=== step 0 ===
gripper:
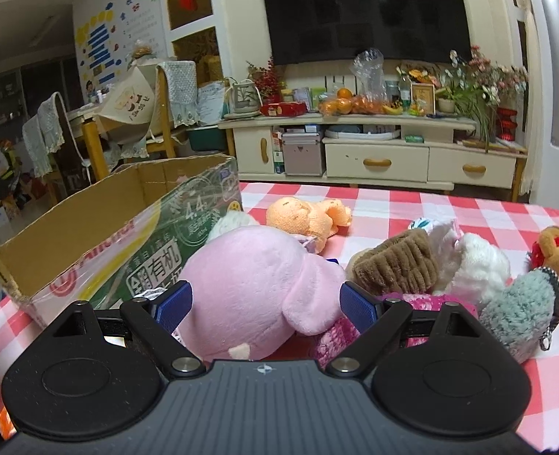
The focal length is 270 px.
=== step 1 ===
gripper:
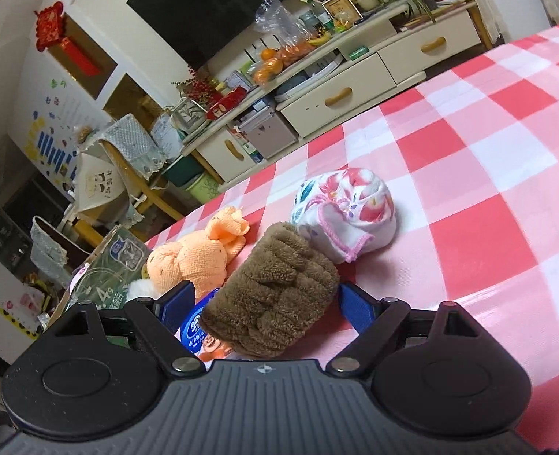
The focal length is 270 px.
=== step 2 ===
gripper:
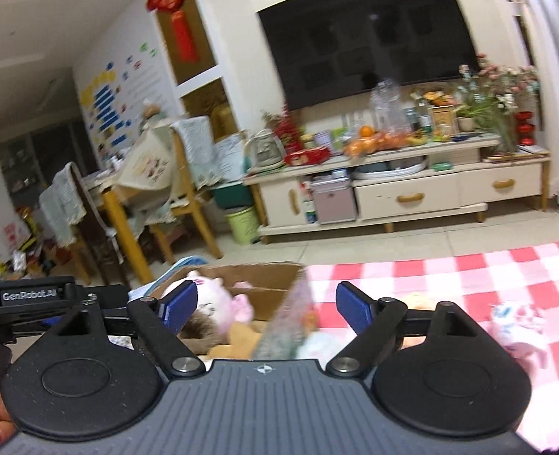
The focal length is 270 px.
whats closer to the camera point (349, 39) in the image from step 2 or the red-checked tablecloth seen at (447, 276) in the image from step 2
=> red-checked tablecloth seen at (447, 276) in the image from step 2
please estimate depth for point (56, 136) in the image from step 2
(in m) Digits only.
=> 2.729
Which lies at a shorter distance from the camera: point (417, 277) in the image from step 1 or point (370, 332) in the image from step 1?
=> point (370, 332) in the image from step 1
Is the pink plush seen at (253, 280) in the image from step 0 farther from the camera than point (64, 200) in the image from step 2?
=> No
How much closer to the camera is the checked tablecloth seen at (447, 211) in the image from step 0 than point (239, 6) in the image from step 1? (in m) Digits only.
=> 0.638
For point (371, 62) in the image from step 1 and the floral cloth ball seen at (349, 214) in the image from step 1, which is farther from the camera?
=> point (371, 62) in the image from step 1
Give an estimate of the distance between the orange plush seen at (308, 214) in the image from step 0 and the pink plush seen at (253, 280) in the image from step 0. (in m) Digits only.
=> 0.135
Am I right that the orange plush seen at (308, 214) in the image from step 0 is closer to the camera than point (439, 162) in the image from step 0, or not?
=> Yes
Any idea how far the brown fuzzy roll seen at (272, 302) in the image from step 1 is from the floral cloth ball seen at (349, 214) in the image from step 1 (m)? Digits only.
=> 0.063
